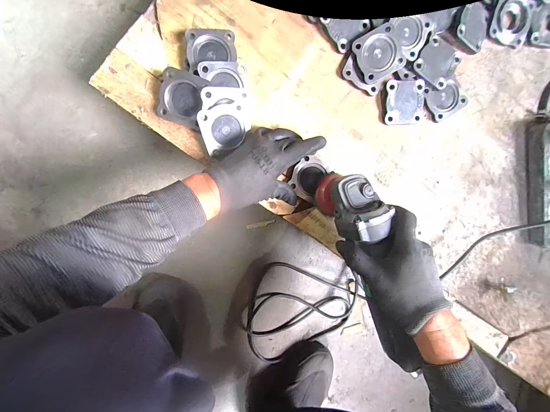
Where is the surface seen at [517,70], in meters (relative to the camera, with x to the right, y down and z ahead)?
(0.433, -0.242, 0.458)

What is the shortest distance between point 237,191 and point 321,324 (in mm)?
391

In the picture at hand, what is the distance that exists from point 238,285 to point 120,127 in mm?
375

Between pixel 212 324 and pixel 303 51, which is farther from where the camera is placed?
pixel 212 324

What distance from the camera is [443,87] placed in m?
0.428

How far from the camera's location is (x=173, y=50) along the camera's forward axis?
37.4 cm

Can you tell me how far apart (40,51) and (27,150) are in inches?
6.79

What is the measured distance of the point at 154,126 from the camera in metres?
0.371

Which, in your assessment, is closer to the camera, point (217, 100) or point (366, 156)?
point (217, 100)

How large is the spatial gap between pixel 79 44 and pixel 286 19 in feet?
1.201

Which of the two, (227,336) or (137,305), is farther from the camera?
(227,336)

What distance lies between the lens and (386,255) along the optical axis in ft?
1.036

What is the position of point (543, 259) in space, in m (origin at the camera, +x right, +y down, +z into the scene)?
(0.518, 0.103, 0.494)

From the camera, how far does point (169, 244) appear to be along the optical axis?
29.6 cm

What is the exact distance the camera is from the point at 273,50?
0.396 m

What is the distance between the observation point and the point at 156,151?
47.2cm

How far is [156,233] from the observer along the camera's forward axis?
277 mm

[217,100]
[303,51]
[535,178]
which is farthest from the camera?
[535,178]

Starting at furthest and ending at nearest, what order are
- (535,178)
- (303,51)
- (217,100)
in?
1. (535,178)
2. (303,51)
3. (217,100)

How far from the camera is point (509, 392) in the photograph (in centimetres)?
60.4

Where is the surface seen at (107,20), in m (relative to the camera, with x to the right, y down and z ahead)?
(-0.296, -0.328, 0.453)

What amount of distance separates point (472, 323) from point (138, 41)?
0.729 meters

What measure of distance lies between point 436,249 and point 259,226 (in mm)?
332
